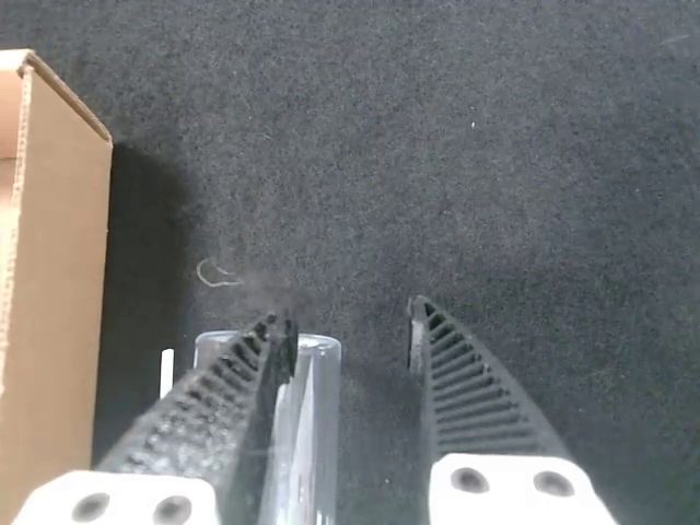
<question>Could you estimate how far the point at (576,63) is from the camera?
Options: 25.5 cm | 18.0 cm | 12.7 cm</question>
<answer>18.0 cm</answer>
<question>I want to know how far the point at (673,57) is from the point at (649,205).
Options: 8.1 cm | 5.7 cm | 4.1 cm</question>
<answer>5.7 cm</answer>
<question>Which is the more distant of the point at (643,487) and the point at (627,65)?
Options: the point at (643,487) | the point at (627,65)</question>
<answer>the point at (627,65)</answer>
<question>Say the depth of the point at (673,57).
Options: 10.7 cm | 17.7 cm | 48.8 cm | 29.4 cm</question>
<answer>17.7 cm</answer>
